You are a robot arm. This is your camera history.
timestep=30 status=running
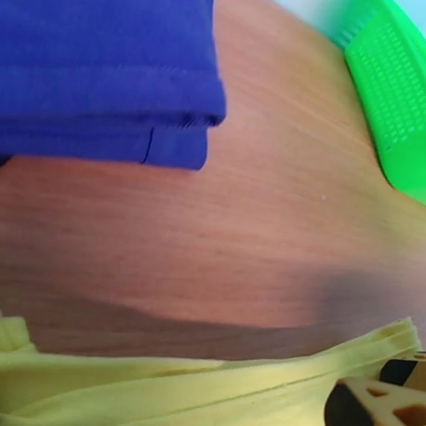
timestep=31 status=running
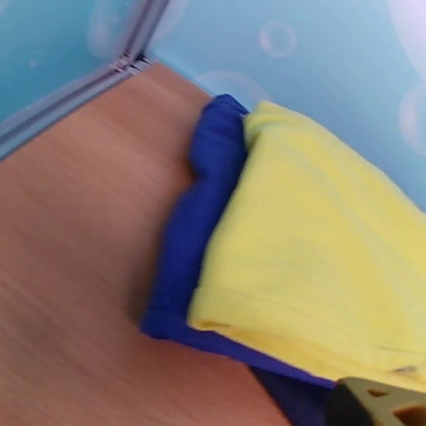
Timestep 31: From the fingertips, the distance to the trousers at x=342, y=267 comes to 217 millimeters.
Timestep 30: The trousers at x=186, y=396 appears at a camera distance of 138 millimeters.
